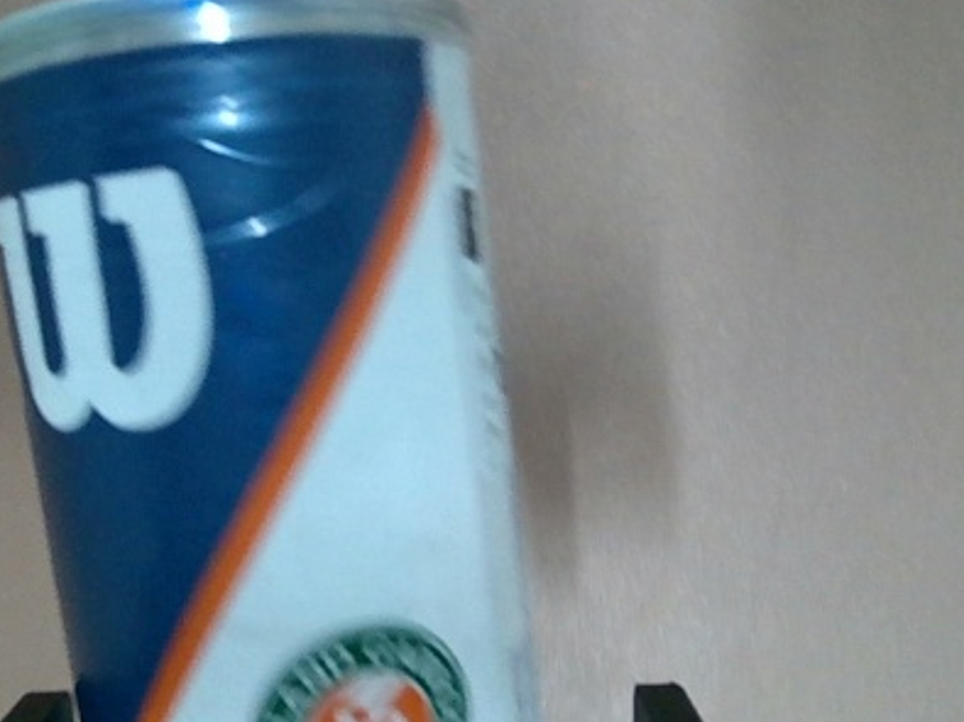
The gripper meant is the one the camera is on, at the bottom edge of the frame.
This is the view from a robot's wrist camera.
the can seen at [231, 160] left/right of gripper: Left
